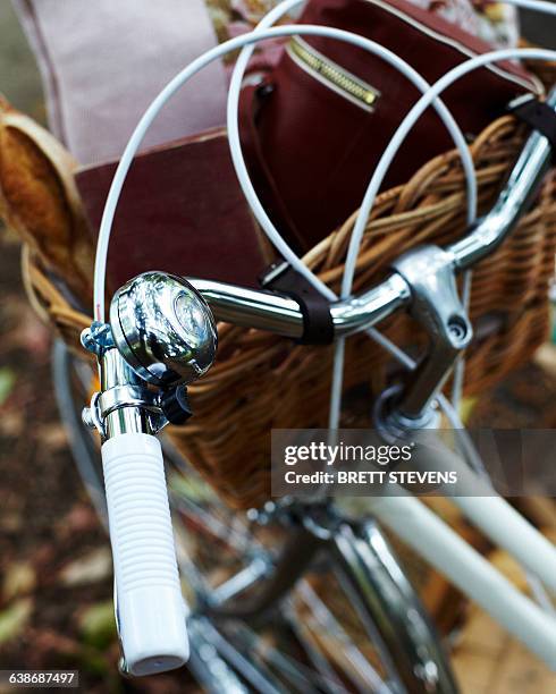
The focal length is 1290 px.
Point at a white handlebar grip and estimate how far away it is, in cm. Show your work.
Location: (143, 556)
Edges: (129, 433), (159, 671)
Span in pixels = sqrt((159 - 129)**2 + (671 - 433)**2) = 240 px
Actual span ~ 11.4 cm
Distance = focal length * actual span / span in pixels = 1290 * 11.4 / 240 = 61.3 cm
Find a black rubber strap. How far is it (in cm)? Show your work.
Location: (305, 301)
Edges: (275, 265), (331, 341)
Span in pixels = sqrt((331 - 275)**2 + (341 - 265)**2) = 94 px
Actual span ~ 5.6 cm
Distance = focal length * actual span / span in pixels = 1290 * 5.6 / 94 = 76.9 cm
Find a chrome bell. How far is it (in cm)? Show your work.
Location: (163, 329)
Edges: (131, 280), (196, 378)
Span in pixels = sqrt((196 - 131)**2 + (378 - 280)**2) = 118 px
Actual span ~ 5.9 cm
Distance = focal length * actual span / span in pixels = 1290 * 5.9 / 118 = 64.5 cm
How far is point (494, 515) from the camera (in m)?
0.877
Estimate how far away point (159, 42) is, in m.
0.918
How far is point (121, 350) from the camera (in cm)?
64.6
